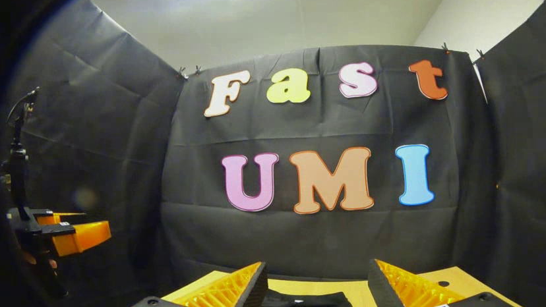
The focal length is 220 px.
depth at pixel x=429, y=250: 26 in.
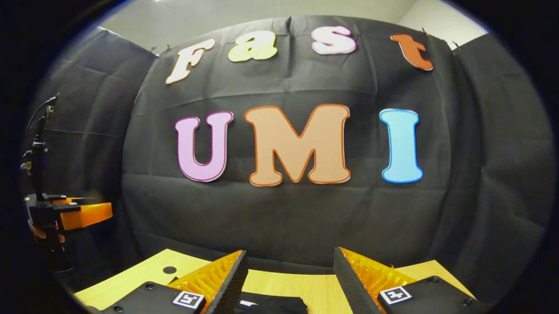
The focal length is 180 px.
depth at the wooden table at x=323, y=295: 14 in.
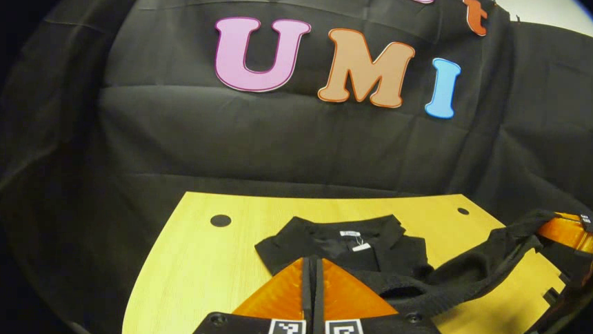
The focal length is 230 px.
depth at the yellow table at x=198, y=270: 12 in.
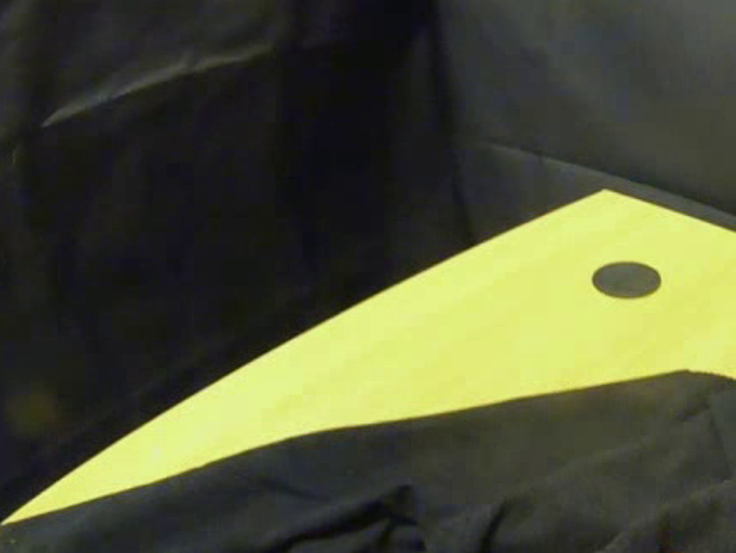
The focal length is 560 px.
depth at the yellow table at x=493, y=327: 13 in.
